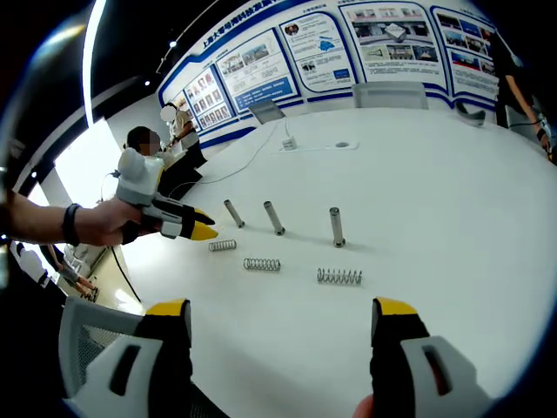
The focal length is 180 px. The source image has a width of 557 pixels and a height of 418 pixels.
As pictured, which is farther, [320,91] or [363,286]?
[320,91]

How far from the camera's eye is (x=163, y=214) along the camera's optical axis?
22.6 centimetres

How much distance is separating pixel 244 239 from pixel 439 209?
12.78 inches

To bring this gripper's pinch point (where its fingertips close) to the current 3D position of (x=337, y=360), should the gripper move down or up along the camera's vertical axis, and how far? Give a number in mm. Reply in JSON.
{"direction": "down", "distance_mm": 72}

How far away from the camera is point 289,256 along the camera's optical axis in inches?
9.64

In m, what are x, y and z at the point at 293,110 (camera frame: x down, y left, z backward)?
(-1.409, -0.155, -2.152)

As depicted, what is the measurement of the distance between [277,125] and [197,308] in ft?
3.270

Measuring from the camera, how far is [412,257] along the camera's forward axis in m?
0.175

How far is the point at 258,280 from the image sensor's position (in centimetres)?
22.9

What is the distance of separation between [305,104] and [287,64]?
1.995ft

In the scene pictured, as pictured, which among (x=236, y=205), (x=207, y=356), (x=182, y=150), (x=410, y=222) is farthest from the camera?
(x=182, y=150)

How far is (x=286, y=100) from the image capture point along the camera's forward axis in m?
2.082

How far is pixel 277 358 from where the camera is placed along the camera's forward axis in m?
0.143

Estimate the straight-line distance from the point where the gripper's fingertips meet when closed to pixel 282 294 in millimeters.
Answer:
83

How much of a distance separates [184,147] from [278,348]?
95.16 inches

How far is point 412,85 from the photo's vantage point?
1.923 feet

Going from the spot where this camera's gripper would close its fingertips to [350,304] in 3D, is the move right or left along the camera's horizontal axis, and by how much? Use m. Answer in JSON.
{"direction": "right", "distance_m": 0.067}

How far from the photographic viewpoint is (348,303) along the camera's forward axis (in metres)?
0.167

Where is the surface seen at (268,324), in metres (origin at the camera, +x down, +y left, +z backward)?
(0.120, 0.015, -0.177)

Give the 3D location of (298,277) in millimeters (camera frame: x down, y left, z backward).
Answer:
(75, -19, -214)

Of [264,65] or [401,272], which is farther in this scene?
[264,65]

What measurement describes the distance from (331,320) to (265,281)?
0.098 m

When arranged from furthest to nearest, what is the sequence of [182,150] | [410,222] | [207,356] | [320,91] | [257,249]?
[182,150]
[320,91]
[257,249]
[410,222]
[207,356]

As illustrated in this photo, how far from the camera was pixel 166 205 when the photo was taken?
0.866ft

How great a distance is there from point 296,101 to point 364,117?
175.0 centimetres

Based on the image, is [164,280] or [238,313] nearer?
[238,313]

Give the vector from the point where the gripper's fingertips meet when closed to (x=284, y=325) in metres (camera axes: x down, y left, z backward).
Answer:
(0.055, 0.002, -0.046)
